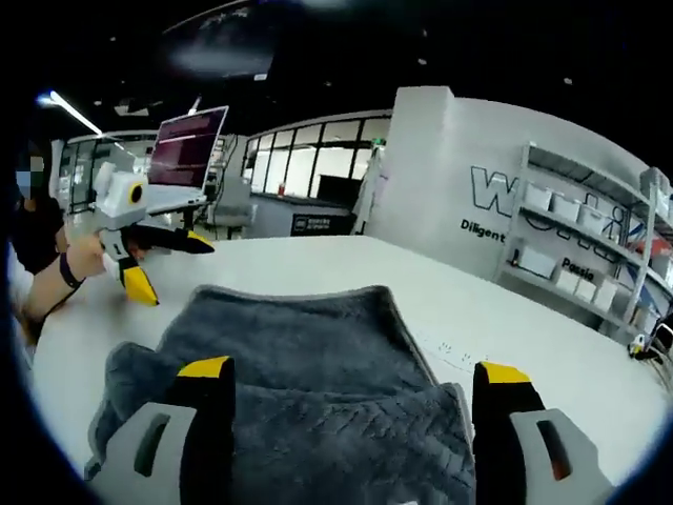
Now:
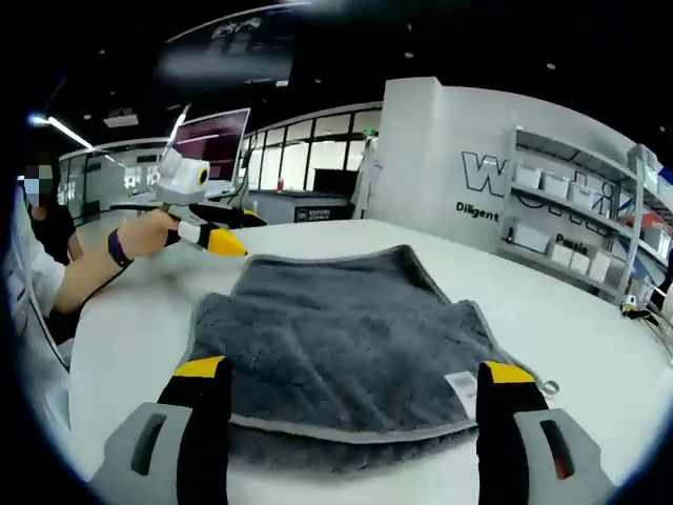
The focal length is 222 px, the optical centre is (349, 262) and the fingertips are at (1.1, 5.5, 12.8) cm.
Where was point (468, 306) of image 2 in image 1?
[448, 395]
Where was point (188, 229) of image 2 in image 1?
[110, 263]
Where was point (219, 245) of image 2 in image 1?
[133, 287]
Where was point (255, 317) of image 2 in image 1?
[159, 384]
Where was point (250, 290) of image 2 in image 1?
[182, 335]
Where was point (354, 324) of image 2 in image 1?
[277, 415]
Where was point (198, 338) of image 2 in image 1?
[109, 396]
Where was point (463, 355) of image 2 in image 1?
[418, 475]
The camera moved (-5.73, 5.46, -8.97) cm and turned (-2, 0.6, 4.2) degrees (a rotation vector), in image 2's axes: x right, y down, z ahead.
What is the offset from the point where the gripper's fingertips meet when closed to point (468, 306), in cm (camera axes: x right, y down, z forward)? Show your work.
Same point in image 1: (448, 395)
Lens distortion: too large to triangulate
Estimated depth: about 25.9 cm
Right of the camera: about 15.7 cm
Down from the camera: about 5.9 cm
From the fingertips = (right, down, depth) - fingertips = (15.7, 5.9, 25.9) - (1.1, 5.5, 12.8) = (14.6, 0.4, 13.1) cm
Is that point where the fingertips would close? no
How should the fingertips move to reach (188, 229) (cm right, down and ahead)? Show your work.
Same point in image 1: (110, 263)
Lens distortion: too large to triangulate
Estimated depth: about 21.3 cm
Right of the camera: about -19.4 cm
Down from the camera: about -3.9 cm
From the fingertips = (right, down, depth) - fingertips = (-19.4, -3.9, 21.3) - (1.1, 5.5, 12.8) = (-20.5, -9.4, 8.5) cm
Is that point where the fingertips would close? no
